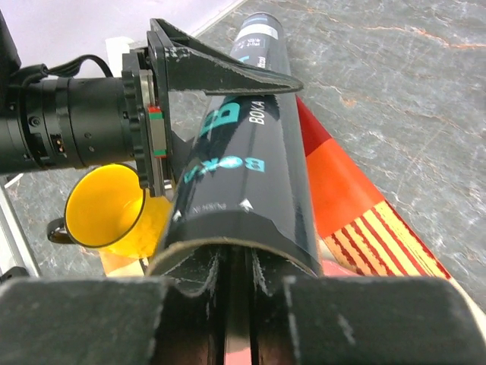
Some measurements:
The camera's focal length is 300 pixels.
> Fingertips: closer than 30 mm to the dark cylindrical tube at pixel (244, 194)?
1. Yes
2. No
2
